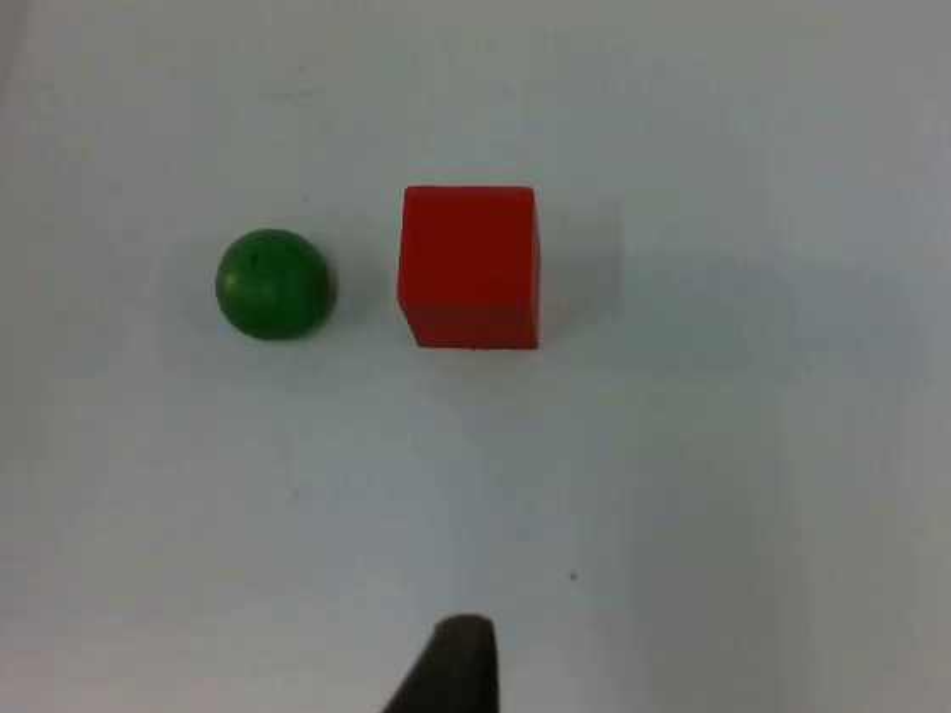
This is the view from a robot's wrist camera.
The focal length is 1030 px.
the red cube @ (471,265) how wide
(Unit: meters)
Around 0.050 meters

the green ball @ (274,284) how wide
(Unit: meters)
Around 0.044 meters

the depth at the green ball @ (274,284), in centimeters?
Around 38.8 centimeters

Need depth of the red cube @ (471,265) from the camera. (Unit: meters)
Around 0.368 meters

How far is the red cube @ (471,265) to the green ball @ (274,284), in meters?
Around 0.078 meters

